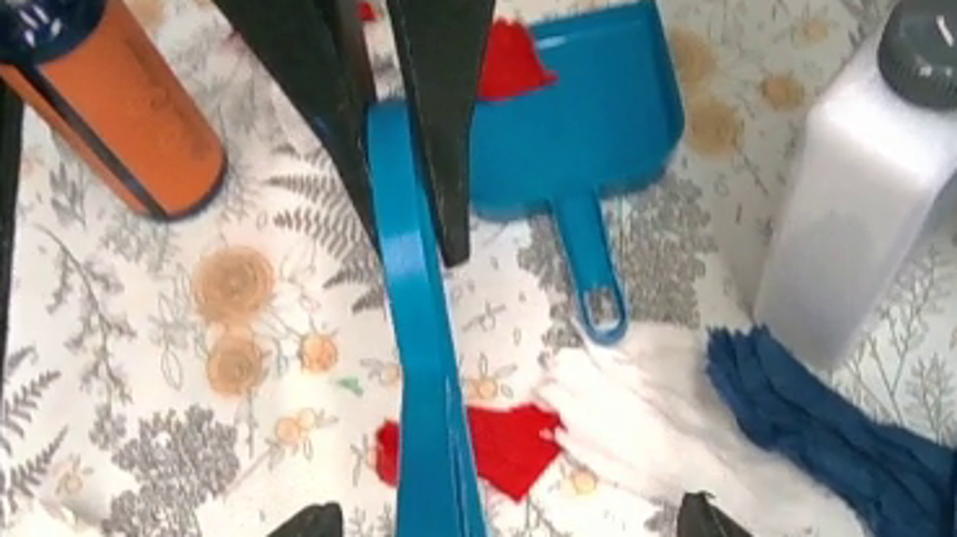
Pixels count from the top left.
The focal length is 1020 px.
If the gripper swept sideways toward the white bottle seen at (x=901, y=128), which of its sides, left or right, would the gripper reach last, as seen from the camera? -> right
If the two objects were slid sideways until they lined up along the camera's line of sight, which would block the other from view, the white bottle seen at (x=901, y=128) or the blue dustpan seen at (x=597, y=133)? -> the white bottle
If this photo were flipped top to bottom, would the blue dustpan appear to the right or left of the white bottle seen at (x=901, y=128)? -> left
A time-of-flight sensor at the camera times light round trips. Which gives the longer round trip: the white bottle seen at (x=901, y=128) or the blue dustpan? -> the blue dustpan
